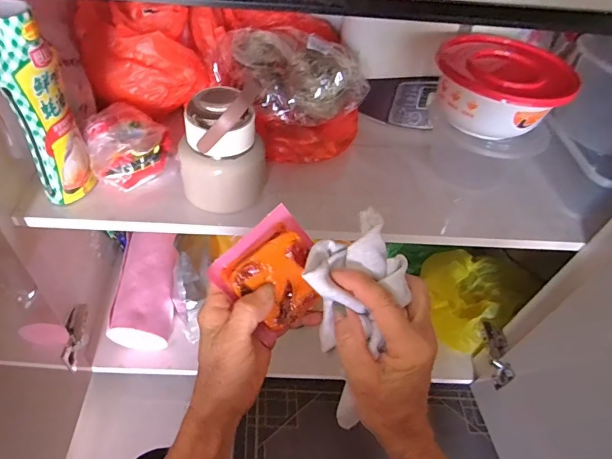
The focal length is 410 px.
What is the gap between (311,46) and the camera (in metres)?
0.593

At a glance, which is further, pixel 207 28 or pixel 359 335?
pixel 207 28

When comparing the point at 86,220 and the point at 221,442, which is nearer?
the point at 221,442

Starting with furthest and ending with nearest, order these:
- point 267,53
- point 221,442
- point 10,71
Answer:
point 267,53 > point 10,71 > point 221,442

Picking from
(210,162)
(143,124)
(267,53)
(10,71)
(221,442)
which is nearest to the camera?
(221,442)

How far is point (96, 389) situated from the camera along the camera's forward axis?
29.02 inches

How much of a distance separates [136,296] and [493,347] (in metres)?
0.669

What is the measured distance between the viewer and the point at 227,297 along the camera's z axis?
0.309 meters

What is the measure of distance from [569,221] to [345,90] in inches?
14.61

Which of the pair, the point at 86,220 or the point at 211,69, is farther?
the point at 211,69

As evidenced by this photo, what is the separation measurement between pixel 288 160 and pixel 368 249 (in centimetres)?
36.4

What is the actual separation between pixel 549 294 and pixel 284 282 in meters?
0.515

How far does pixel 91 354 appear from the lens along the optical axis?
726mm

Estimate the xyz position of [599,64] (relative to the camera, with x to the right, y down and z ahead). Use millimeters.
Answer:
(365, -203, 590)

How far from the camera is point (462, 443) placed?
856 mm

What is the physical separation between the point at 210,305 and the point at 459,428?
0.762 meters

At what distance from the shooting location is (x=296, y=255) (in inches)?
12.33

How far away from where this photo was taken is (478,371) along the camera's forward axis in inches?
32.61

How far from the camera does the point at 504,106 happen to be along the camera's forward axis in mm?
534

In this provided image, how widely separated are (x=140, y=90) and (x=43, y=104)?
0.192 meters

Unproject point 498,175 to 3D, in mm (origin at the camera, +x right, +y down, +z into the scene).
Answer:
(268, -72, 629)

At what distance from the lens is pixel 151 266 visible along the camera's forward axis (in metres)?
0.797

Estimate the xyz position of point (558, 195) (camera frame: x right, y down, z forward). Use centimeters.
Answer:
(36.7, -4.5, 66.0)
